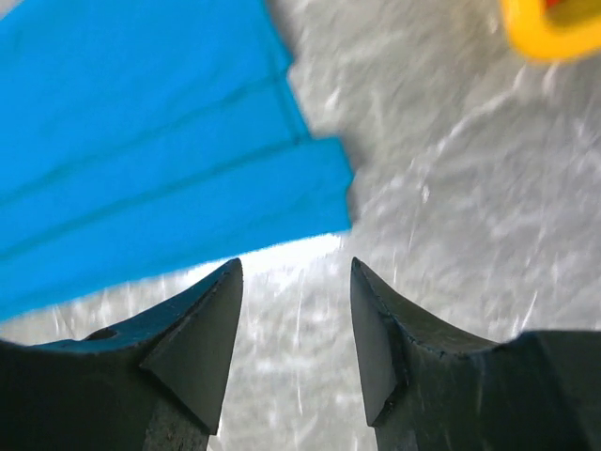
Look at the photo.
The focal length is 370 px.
[request] Can you tell me if the yellow bin near (549, 30) is right or left of the fabric near (160, 150) in this shot?
A: right B: left
[reply] A: right
[request] What is the depth of the yellow bin near (549, 30) relative to the fabric near (160, 150), as seen from the camera: closer or farther?
A: closer B: farther
[reply] A: closer
[request] To be placed on the fabric near (160, 150), does the yellow bin near (549, 30) have to go down or up in the frame?
A: down B: up
[reply] A: down
